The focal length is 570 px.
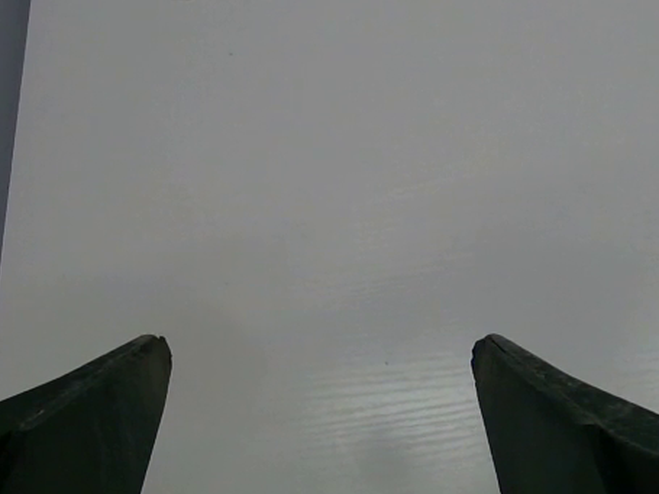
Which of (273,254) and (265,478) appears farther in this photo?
(273,254)

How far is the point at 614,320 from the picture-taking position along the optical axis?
9.70 inches

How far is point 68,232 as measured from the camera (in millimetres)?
351

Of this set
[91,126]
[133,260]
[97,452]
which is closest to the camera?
[97,452]

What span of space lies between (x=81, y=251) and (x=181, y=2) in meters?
0.181

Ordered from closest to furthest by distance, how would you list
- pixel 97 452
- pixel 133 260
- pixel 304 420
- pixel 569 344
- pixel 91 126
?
pixel 97 452 → pixel 569 344 → pixel 304 420 → pixel 133 260 → pixel 91 126

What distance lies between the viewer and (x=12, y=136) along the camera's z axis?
1.358ft

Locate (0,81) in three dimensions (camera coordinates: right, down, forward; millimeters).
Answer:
(-240, -120, 423)

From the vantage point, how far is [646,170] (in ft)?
0.873

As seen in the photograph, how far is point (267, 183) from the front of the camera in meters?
0.323

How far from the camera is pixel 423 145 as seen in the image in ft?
0.997

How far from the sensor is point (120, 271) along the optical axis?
1.083ft

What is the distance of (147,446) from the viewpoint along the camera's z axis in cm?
13.5

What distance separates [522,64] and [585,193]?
8.1 centimetres

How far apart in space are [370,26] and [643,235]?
19.2 cm

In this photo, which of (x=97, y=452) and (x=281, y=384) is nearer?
(x=97, y=452)

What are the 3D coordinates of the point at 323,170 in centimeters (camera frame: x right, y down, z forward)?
(-0.3, -4.2, 31.5)

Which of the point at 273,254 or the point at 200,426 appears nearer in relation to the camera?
the point at 200,426

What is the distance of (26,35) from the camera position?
16.75 inches

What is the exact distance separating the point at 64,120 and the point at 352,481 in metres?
0.299

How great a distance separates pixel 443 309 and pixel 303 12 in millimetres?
209

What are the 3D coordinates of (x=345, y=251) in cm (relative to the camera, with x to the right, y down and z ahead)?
(0.8, 0.3, 29.5)

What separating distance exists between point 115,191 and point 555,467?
1.042 feet
